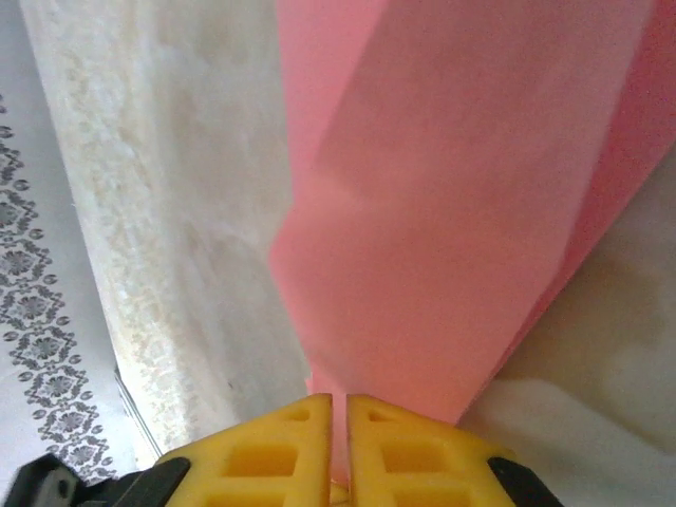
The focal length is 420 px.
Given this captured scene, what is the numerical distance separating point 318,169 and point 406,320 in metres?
0.039

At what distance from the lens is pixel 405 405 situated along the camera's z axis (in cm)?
8.2

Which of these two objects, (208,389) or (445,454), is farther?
(208,389)

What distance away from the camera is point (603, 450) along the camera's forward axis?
62 millimetres

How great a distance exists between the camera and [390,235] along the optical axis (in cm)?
7.7

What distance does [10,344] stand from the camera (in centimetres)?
50.3

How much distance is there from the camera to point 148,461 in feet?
1.751

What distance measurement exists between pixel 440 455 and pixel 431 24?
7.0cm

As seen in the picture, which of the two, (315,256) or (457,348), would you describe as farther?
(315,256)

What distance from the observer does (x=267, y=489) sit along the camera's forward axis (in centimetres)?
5.7

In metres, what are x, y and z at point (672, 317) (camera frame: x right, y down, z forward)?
(0.041, 0.007, 0.051)

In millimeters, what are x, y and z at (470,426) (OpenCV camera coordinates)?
(25, 32, 79)

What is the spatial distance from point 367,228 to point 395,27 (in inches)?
1.39

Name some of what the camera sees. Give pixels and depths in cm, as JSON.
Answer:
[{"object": "wall", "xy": [42, 370], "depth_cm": 53.1}]

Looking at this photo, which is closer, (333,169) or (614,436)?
(614,436)

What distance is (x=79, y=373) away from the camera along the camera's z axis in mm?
560

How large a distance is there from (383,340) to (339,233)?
0.024 m

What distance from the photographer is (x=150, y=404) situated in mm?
403
